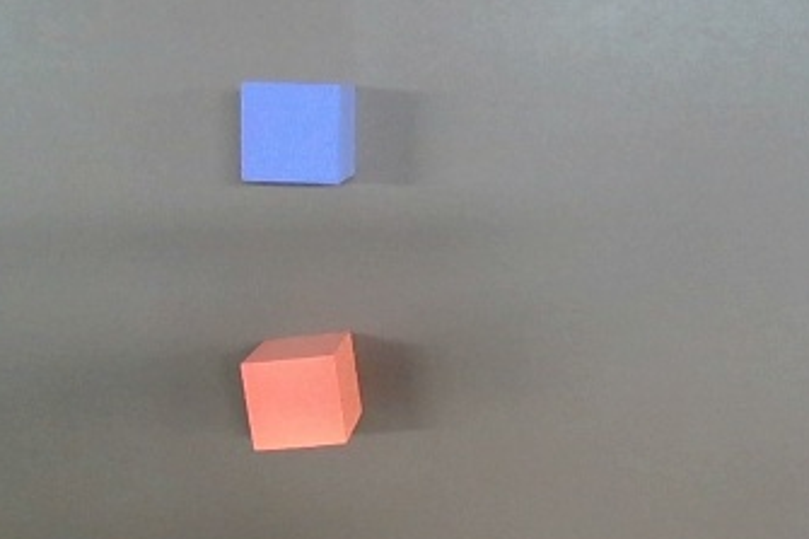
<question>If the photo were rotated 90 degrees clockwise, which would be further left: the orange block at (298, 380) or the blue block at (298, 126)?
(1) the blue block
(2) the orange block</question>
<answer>(2)</answer>
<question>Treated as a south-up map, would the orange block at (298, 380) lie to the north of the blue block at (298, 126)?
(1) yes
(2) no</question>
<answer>(1)</answer>
